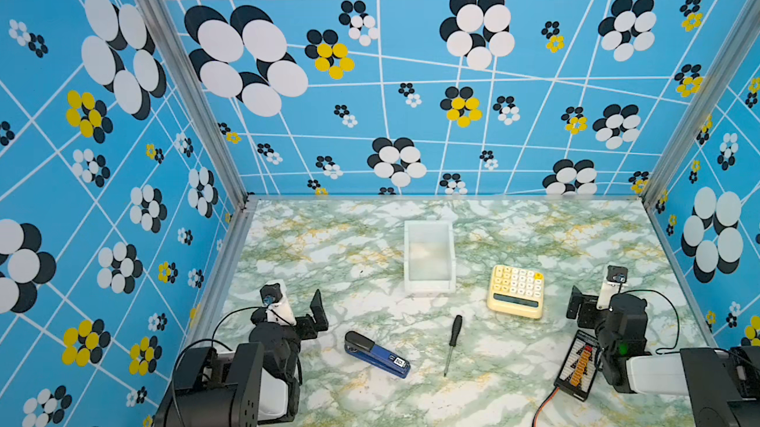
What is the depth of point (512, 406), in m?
0.86
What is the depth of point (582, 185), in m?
1.24
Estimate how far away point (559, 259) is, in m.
1.09
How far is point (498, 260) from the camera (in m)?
1.09
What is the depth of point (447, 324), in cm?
97.7
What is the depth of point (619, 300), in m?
0.75
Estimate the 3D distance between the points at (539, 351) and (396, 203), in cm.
55.7
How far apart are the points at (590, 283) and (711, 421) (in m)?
0.58
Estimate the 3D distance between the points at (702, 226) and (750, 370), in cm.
62.2
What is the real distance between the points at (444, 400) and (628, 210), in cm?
74.4
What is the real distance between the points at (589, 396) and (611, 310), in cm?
22.0
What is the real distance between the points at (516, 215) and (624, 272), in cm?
41.3
